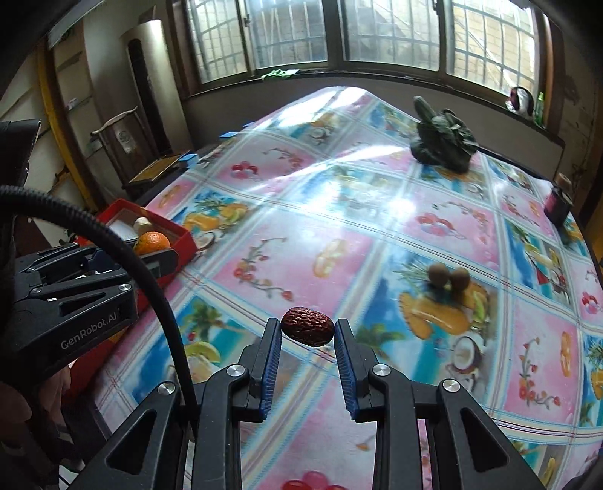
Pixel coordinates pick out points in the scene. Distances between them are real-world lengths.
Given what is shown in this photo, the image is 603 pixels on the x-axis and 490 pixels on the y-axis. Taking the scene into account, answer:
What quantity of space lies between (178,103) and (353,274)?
2052mm

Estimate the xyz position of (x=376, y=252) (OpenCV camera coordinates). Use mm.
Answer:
(73, -15, 225)

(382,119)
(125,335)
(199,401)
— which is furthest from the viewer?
(382,119)

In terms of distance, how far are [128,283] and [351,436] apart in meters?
0.167

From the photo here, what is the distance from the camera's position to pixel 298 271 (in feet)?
0.721

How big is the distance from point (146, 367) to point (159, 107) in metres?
1.919

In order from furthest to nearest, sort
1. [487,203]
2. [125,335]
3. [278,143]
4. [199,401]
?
[278,143] > [487,203] > [125,335] > [199,401]

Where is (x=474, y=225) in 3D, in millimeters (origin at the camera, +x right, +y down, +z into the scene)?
(220, -55, 237)

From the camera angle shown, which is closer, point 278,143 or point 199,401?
point 199,401

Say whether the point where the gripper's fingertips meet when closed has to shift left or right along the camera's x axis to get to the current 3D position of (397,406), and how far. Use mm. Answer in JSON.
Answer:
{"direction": "right", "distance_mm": 27}

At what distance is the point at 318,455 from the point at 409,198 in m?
0.302

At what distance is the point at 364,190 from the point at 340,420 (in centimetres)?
27.2

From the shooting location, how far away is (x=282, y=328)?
0.118 meters

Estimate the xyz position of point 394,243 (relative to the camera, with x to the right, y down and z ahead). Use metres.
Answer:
(0.095, -0.026, 0.230)

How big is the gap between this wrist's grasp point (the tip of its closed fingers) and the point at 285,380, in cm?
5.4

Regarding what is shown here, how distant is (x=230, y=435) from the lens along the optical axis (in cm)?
4.9

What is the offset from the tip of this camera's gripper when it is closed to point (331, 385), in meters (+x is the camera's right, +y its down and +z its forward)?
(0.019, 0.047, 0.021)

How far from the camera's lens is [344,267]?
0.712ft

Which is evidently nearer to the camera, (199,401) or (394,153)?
(199,401)

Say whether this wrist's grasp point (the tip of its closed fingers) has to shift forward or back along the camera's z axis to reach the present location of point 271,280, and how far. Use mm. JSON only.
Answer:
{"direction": "forward", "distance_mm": 87}

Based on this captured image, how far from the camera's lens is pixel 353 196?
0.950 ft

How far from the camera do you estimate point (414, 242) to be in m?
0.227

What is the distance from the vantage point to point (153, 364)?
0.545 feet

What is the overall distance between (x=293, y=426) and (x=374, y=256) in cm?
16.7

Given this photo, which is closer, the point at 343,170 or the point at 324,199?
the point at 324,199

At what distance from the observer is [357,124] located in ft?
1.323

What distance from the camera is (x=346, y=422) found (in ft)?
0.431
